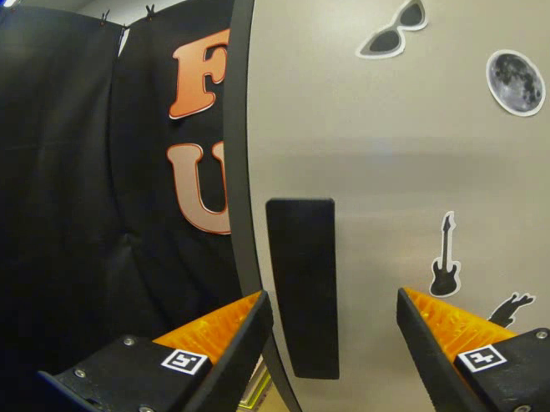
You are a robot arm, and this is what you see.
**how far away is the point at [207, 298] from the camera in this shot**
86.4 centimeters

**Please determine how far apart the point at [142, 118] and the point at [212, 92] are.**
27.9 centimeters

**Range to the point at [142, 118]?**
77.3 centimeters

